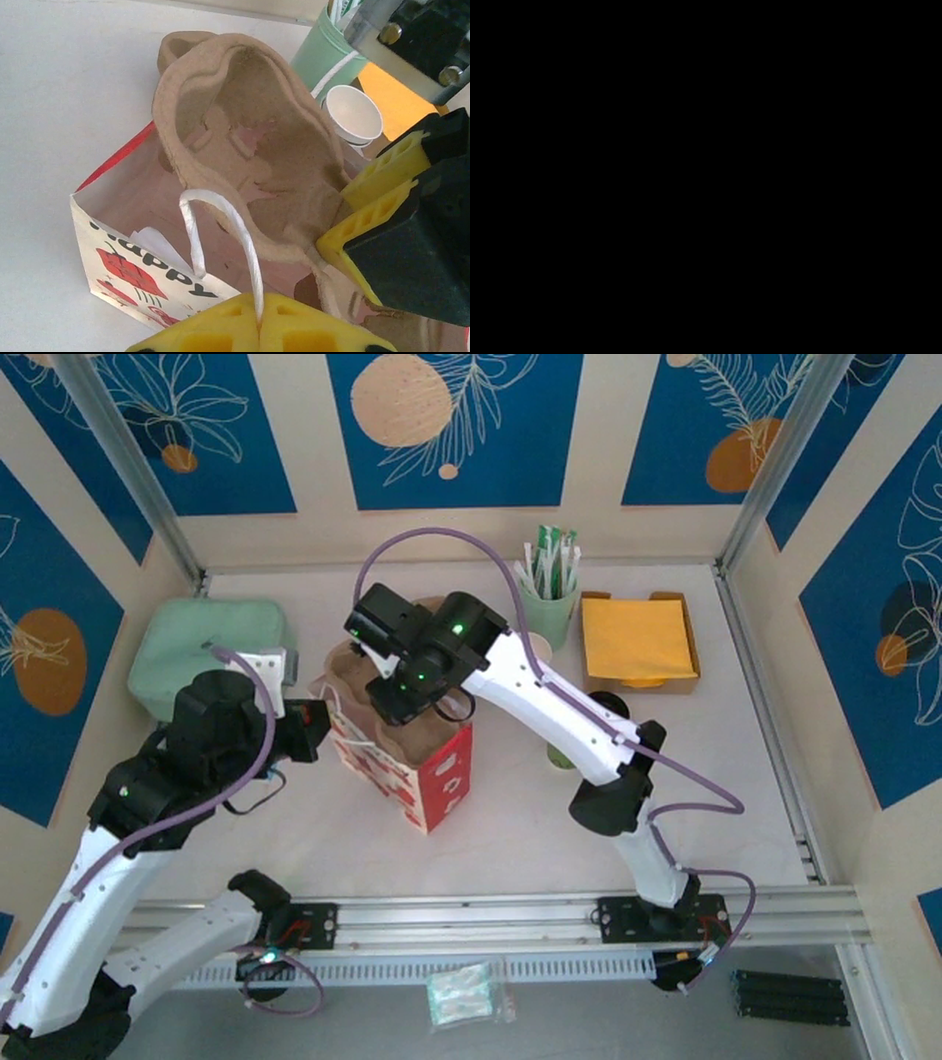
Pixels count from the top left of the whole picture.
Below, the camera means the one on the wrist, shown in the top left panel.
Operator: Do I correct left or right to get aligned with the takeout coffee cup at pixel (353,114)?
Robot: Right
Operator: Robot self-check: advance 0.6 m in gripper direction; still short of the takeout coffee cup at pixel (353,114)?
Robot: No
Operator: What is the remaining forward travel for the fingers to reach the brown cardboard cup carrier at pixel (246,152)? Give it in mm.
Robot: 125 mm
